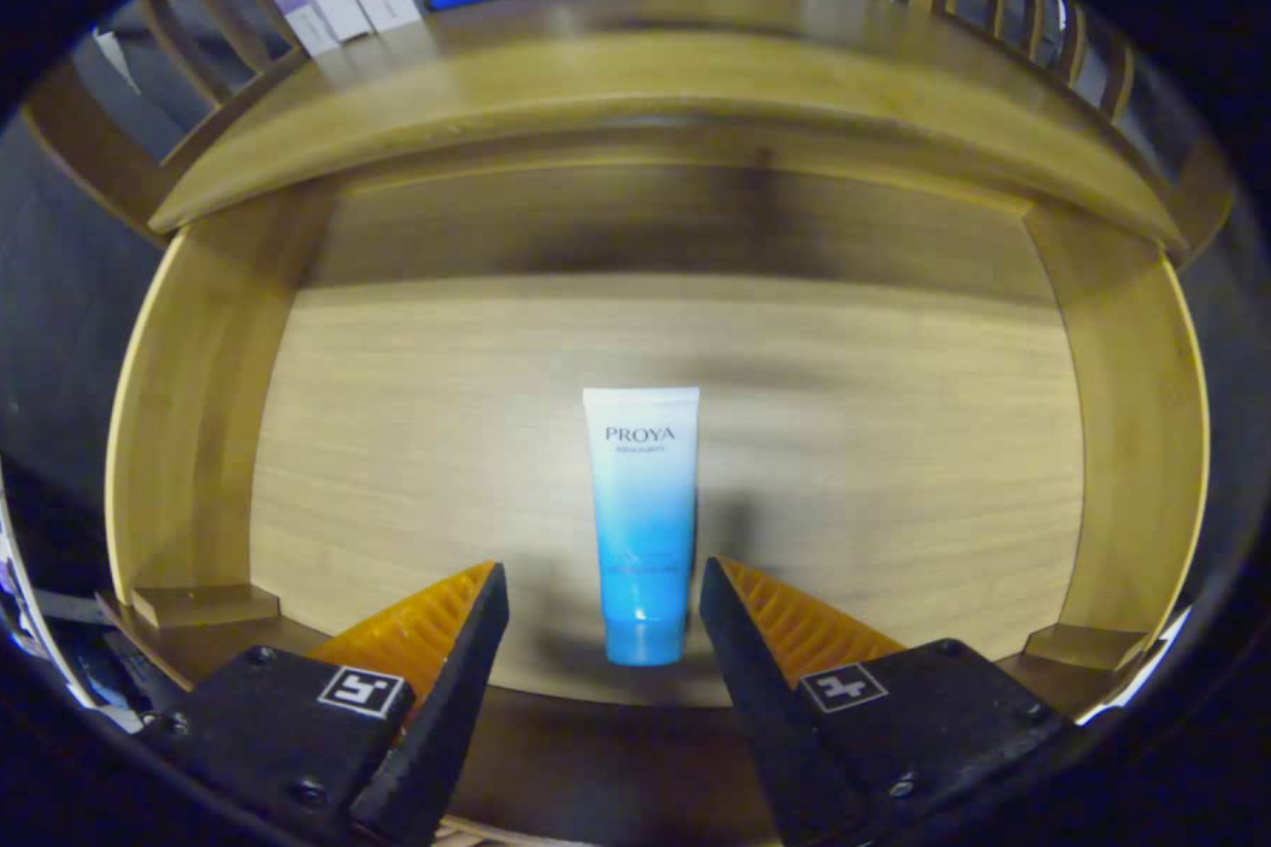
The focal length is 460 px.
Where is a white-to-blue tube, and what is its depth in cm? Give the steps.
Location: (643, 518)
Edge pixels: (595, 527), (696, 526)
Size in the image = sqrt((696 - 595)^2 + (527 - 526)^2) = 101 px
Physical size: about 4.1 cm
Depth = focal length * physical size / size in the image = 460 * 4.1 / 101 = 18.7 cm
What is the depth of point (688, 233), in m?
0.220
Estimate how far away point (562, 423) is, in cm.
19.9
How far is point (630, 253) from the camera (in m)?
0.220
